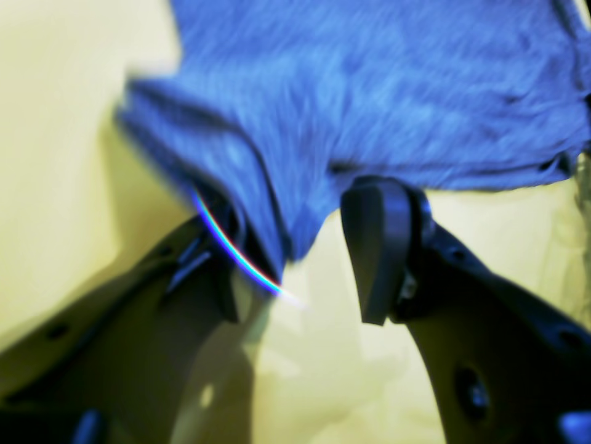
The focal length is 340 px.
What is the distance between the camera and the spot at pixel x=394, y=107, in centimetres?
Around 20.5 cm.

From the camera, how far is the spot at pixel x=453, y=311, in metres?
The spot at pixel x=453, y=311 sits about 0.074 m away.

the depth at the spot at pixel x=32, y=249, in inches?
The depth is 4.6 in.

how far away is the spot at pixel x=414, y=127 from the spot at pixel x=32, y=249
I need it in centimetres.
It comes to 20.2 cm.

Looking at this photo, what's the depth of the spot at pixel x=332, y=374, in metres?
That's 0.174 m.

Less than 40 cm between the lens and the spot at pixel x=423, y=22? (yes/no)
Yes.

